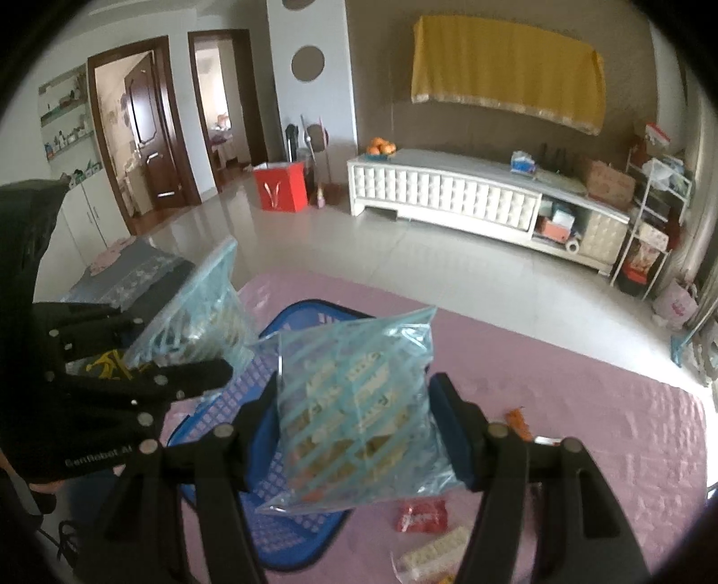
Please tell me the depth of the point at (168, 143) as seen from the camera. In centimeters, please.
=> About 190.2 centimeters.
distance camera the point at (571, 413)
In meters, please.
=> Looks like 0.291 meters.
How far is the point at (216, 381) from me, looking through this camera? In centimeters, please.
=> Maybe 13.4 centimeters.
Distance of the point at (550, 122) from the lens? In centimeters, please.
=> I'd say 102.4 centimeters.
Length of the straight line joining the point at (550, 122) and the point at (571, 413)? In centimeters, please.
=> Estimated: 160.9 centimeters.
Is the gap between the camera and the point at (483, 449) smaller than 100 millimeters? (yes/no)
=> yes
